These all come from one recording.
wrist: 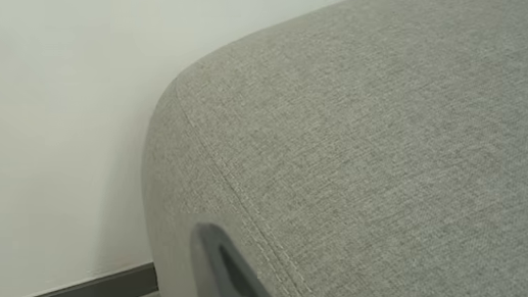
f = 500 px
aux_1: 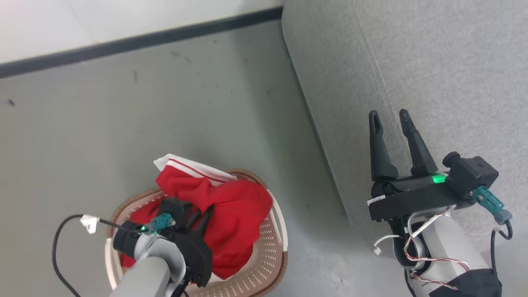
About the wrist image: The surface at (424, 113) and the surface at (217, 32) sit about twenty-seven centimetres from each other.
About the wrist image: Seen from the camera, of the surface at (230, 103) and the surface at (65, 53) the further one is the surface at (65, 53).
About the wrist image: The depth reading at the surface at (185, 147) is thirty-four centimetres.
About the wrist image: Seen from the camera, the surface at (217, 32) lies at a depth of fifty centimetres.
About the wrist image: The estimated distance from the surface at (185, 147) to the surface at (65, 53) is nineteen centimetres.
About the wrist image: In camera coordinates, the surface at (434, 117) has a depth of twenty-seven centimetres.
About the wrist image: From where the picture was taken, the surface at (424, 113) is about twenty-seven centimetres away.
